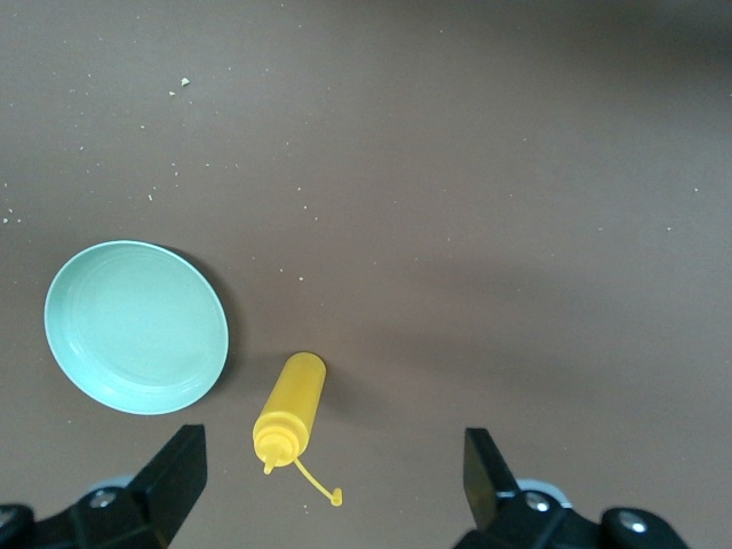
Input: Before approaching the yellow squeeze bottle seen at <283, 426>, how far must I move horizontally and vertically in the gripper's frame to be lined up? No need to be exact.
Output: left by 0.06 m / down by 0.08 m
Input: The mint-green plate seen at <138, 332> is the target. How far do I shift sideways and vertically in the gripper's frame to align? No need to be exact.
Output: left by 0.24 m / down by 0.04 m
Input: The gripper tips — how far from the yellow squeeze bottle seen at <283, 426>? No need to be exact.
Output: 0.21 m
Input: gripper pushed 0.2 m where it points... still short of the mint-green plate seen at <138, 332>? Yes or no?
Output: yes
